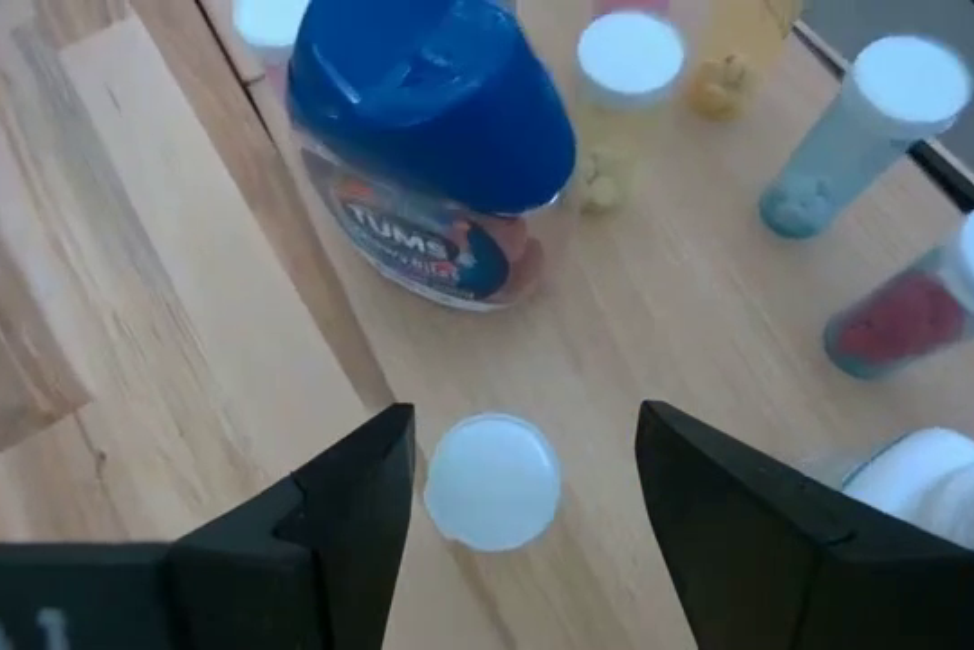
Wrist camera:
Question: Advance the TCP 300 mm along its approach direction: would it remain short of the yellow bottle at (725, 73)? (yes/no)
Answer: no

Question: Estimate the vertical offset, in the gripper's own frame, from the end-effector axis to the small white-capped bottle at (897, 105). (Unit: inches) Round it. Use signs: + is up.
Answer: 2

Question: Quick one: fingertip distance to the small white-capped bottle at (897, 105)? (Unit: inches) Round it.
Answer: 5

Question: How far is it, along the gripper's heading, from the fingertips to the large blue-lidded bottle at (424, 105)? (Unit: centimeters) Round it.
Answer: 2

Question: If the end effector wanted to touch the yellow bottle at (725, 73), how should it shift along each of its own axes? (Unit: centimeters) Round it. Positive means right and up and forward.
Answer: [8, 7, 12]

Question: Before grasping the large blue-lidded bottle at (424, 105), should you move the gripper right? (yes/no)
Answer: no

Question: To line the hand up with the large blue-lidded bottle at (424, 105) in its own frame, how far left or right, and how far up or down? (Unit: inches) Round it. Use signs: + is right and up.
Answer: [-1, 2]

